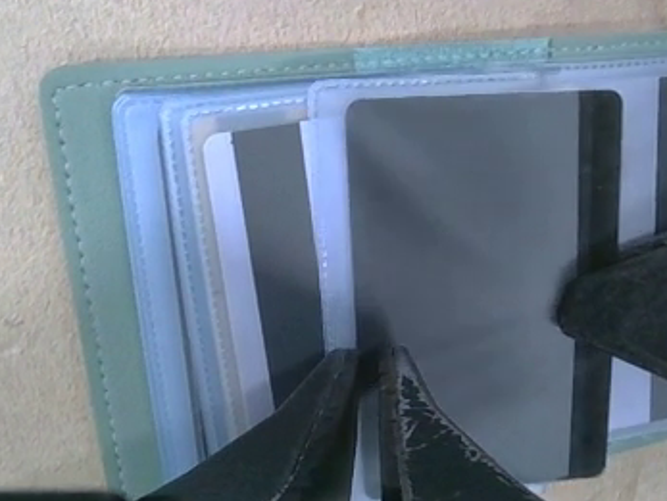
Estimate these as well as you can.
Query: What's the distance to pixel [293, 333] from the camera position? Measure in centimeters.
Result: 15.0 cm.
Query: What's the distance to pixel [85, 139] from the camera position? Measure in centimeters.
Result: 14.3 cm.
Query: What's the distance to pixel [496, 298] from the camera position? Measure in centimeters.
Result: 16.2 cm.
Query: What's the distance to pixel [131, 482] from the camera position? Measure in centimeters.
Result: 16.0 cm.
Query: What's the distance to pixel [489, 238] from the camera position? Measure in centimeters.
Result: 15.8 cm.
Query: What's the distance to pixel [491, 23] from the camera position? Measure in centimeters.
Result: 15.7 cm.
